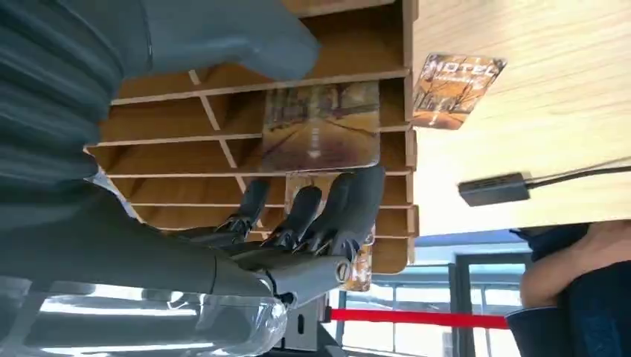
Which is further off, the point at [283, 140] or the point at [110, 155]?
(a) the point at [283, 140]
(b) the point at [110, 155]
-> (b)
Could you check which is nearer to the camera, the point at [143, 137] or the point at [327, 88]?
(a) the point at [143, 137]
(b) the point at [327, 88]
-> (b)
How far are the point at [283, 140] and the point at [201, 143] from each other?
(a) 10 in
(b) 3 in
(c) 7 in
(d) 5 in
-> (b)
